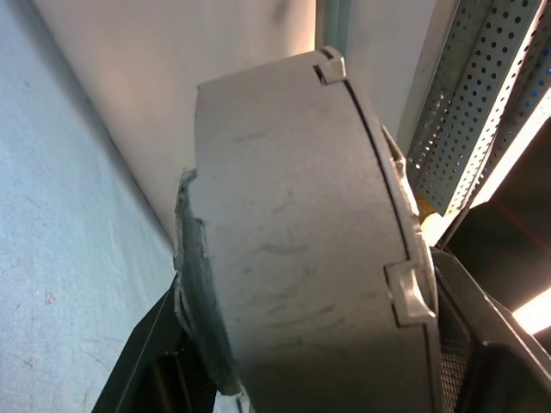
the point at (250,216) z-depth = 6 centimeters
the point at (194,354) depth estimate = 7 centimeters
dist the point at (194,354) to the point at (359,212) = 4 centimeters
the point at (195,279) depth estimate = 7 centimeters
